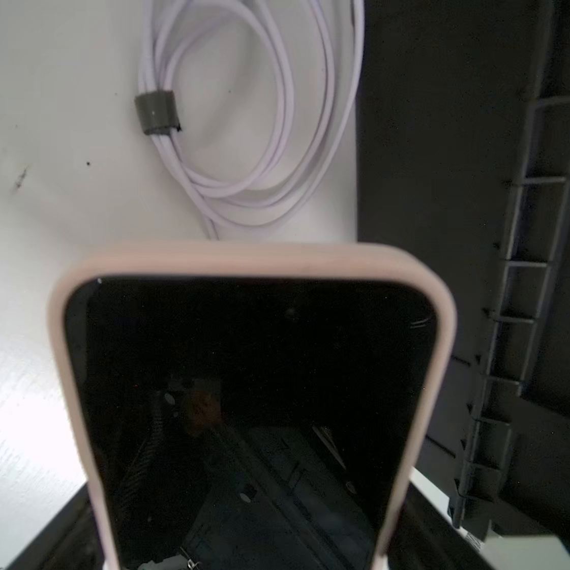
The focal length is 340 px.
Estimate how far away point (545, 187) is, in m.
0.134
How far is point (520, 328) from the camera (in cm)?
15.8
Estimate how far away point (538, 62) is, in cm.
11.7
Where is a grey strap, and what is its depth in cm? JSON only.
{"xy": [157, 111], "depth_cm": 13.9}
